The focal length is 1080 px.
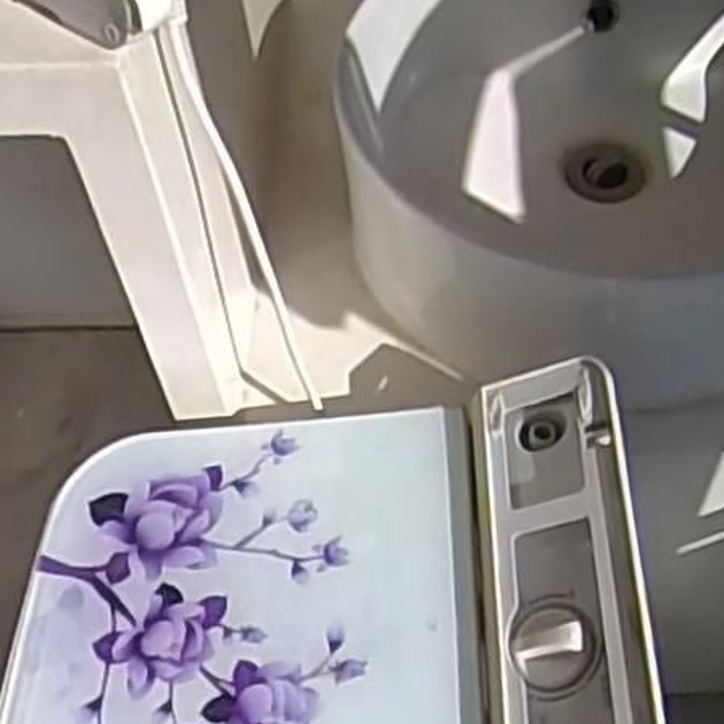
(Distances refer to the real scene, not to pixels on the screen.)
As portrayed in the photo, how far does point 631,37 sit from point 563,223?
154mm

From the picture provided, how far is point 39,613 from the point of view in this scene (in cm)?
65.9

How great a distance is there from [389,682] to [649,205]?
41.6 cm

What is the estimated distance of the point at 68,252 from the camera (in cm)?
146.7

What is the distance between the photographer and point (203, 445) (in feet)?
2.32

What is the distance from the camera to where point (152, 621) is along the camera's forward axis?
0.64 metres

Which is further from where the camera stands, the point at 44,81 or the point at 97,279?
the point at 97,279

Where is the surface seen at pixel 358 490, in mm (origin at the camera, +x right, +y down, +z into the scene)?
(-2, 79, 663)

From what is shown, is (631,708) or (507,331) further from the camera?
(507,331)

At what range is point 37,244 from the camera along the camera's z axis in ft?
4.79

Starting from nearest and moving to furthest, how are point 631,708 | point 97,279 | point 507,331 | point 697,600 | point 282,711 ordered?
point 631,708 → point 282,711 → point 507,331 → point 697,600 → point 97,279

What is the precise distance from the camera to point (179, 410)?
75.2cm

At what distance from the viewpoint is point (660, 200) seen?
2.638 feet

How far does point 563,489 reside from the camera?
0.61 metres

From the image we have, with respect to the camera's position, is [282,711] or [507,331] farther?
[507,331]

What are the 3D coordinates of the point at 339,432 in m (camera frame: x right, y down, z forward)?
(-0.014, 0.046, 0.694)

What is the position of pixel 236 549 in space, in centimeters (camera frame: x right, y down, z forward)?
(-7.6, 11.4, 65.8)

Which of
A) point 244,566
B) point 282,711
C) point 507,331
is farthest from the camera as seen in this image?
point 507,331

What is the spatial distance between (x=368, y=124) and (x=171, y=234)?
247 millimetres

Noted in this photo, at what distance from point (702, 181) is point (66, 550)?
525 millimetres

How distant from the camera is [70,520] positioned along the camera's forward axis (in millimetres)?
693

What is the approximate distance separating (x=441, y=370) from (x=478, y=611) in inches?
8.47

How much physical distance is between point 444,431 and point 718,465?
0.24 metres
